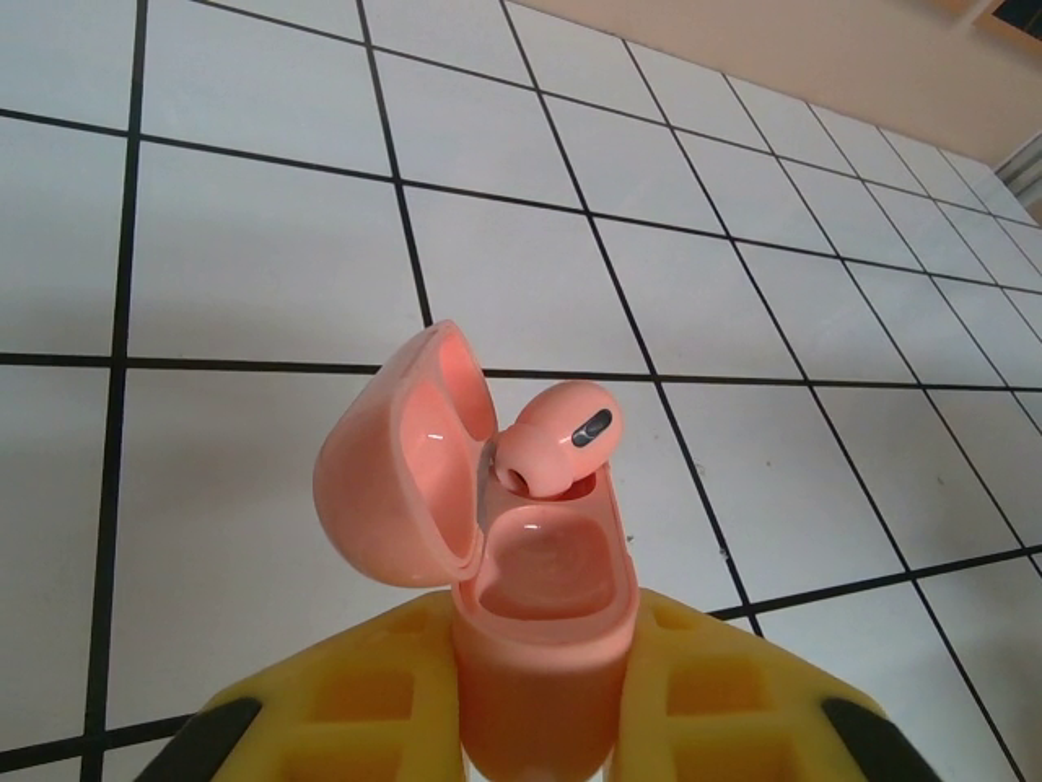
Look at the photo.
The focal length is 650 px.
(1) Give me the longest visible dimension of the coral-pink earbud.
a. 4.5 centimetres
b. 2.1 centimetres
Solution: b.
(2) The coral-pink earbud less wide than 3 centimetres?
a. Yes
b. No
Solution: a.
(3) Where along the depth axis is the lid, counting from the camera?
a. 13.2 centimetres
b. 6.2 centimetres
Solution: b.
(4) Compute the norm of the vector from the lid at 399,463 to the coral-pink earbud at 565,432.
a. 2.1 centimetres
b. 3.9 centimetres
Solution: b.
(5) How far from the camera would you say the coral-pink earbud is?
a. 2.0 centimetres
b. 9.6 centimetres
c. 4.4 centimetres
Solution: b.
